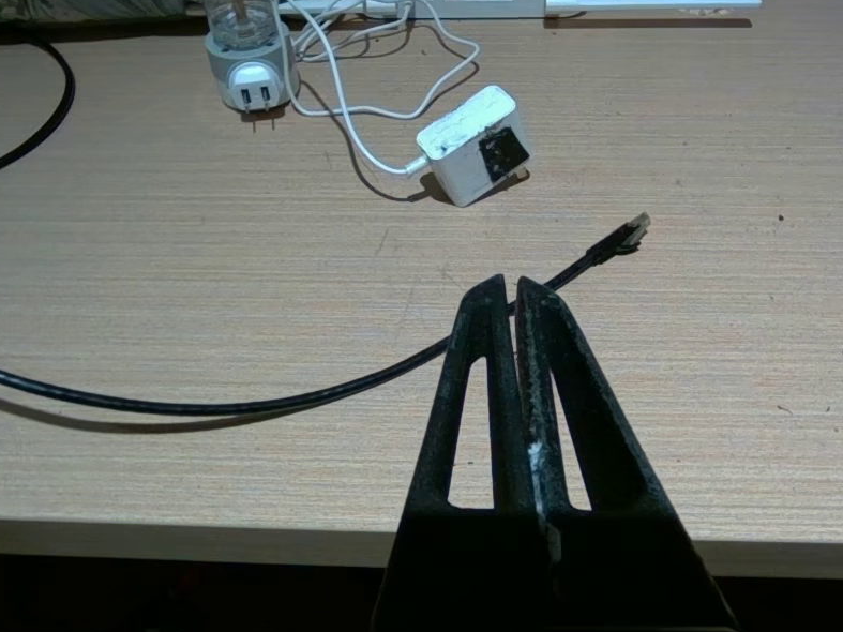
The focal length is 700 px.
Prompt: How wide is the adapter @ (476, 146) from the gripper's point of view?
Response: roughly 2 in

